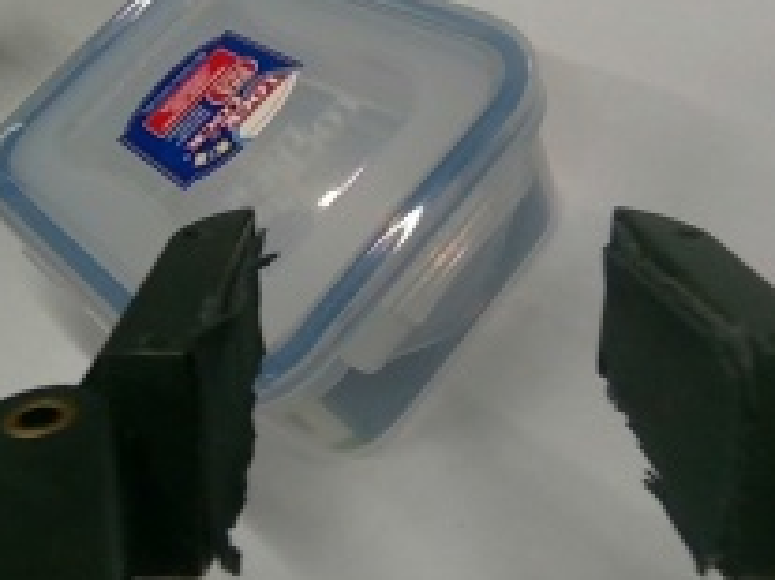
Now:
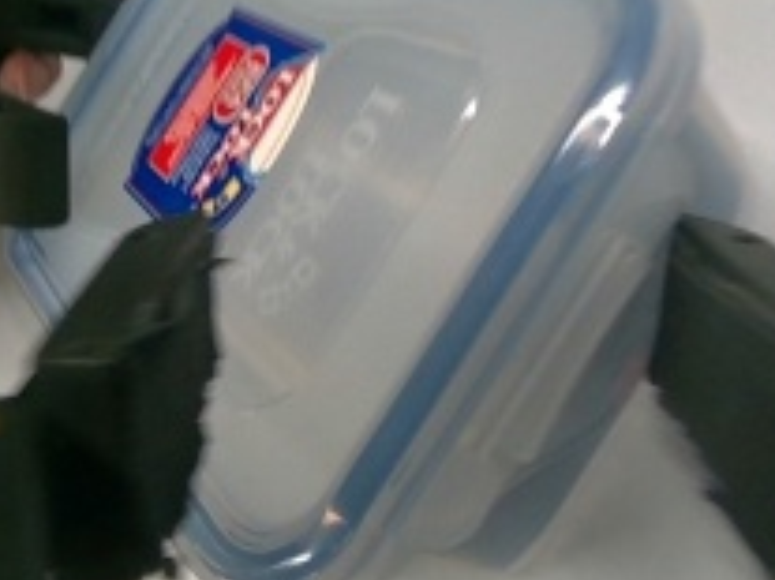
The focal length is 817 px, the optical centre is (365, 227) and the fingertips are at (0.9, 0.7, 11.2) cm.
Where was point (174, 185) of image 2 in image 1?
[168, 141]
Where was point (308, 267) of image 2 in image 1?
[285, 197]
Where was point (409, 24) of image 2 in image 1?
[371, 57]
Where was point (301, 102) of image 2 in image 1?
[283, 97]
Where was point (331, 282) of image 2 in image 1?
[300, 208]
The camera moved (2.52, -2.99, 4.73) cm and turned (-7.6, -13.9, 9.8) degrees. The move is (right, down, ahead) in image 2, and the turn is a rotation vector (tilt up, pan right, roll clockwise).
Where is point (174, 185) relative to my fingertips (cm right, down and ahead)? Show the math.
Match in image 1: (168, 141)
Lens distortion: small
Corrected for the turn = (168, 141) rotated by (7.6, 13.9, -9.8) degrees = (347, 52)
Disparity in x = 347 − 174 = 173 px
Pixels from centre = 347 − 365 = -18 px
Depth = (focal length × move right − pixels from centre × move ahead) / disparity = (817 × 2.52 − (-18) × 4.73) / 173 = (2058.84 − (-85.14)) / 173 = 2143.98 / 173 = 12.4 cm
Right of the camera = (x − centre x) × depth / focal length = (174 − 365) × 12.4 / 817 = -2.9 cm
Down from the camera = (y − centre y) × depth / focal length = (185 − 227) × 12.4 / 817 = -0.6 cm
Offset = (right, down, depth) − fingertips = (-2.9, -0.6, 12.4) − (0.9, 0.7, 11.2) = (-3.8, -1.3, 1.2) cm
Between the fingers? no
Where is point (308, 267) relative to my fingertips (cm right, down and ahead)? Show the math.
Match in image 1: (285, 197)
Lens distortion: small
Corrected for the turn = (285, 197) rotated by (7.6, 13.9, -9.8) degrees = (470, 84)
Disparity in y = 84 − 267 = -183 px
Pixels from centre = 84 − 227 = -143 px
Depth = (focal length × move down − pixels from centre × move ahead) / disparity = (817 × (-2.99) − (-143) × 4.73) / (-183) = (-2442.83 − (-676.39)) / (-183) = -1766.44 / (-183) = 9.7 cm
Right of the camera = (x − centre x) × depth / focal length = (308 − 365) × 9.7 / 817 = -0.7 cm
Down from the camera = (y − centre y) × depth / focal length = (267 − 227) × 9.7 / 817 = 0.5 cm
Offset = (right, down, depth) − fingertips = (-0.7, 0.5, 9.7) − (0.9, 0.7, 11.2) = (-1.6, -0.2, -1.5) cm
Between the fingers? yes
